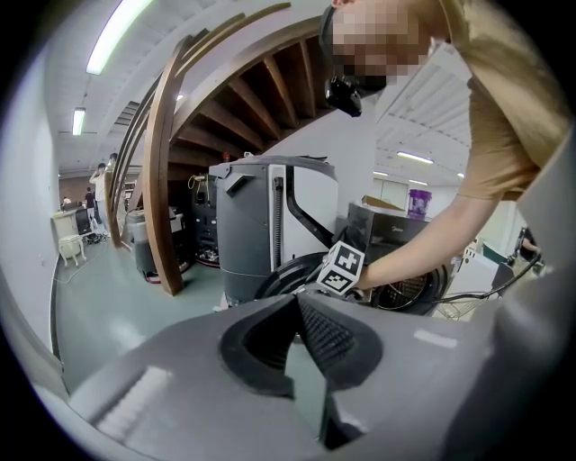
(1) Tell me the distance between the camera and pixel column 269, row 212. In meters, please. Reply in plain English.
Solution: 0.62 m.
(2) Give the depth of pixel column 383, row 149 relative to the camera. In meters, please. Reply in plain English.
Solution: Around 3.28 m.
(3) Quick one: pixel column 202, row 302 nearer the lens than pixel column 232, row 154?
Solution: yes
(4) For this image, determine the depth of pixel column 251, row 124. In meters, please. Reply in plain English.
Solution: It's about 1.23 m away.
(5) how far past pixel column 239, row 310 is pixel column 207, row 264, depth-wise
In meters, please. Reply in plain English.
Solution: 1.38 m.
(6) Roughly how far is pixel column 251, row 124 from pixel column 239, row 310 in the actual scene? In meters, please. Reply in plain English.
Solution: ~1.70 m
